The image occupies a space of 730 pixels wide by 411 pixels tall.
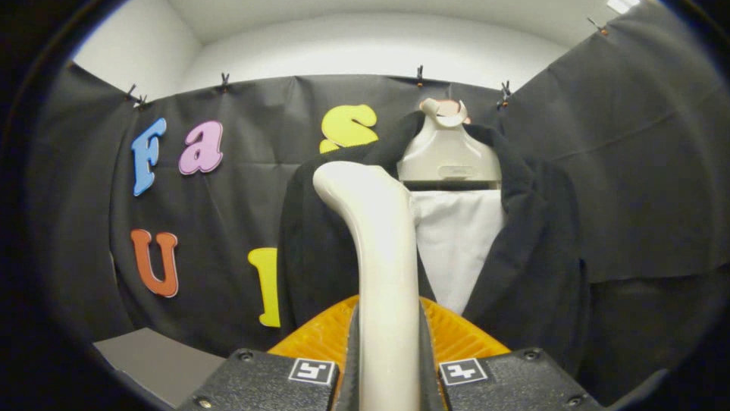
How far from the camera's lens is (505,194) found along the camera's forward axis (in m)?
0.248

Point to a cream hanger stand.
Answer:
(448, 151)

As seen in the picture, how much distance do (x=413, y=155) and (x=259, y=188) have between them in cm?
58.4

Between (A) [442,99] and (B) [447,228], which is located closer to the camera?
(B) [447,228]

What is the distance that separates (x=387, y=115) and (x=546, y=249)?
72.6 centimetres

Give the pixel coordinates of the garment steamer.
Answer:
[376,265]

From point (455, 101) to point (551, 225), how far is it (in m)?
0.796

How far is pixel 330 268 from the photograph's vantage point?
0.769 ft

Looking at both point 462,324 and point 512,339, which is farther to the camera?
point 512,339

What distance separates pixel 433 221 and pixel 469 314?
12.4 cm

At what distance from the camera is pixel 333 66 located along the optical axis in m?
0.866

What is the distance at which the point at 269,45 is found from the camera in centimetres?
91.5

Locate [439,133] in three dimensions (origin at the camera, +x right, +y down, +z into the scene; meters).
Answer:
(0.096, -0.108, 0.298)

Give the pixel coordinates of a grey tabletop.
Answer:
(152, 367)

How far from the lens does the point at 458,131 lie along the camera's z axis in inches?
11.70

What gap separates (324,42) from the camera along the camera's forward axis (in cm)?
91.2

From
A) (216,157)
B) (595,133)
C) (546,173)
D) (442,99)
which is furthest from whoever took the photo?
(442,99)

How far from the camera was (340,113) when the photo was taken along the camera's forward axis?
779mm

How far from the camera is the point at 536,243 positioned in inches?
8.73

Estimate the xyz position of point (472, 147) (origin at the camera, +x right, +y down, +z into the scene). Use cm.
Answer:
(13.8, -8.7, 28.8)

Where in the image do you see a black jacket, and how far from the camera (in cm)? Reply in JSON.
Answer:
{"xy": [539, 249], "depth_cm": 22.6}

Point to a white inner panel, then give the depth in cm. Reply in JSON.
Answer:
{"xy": [455, 242], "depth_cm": 24.8}
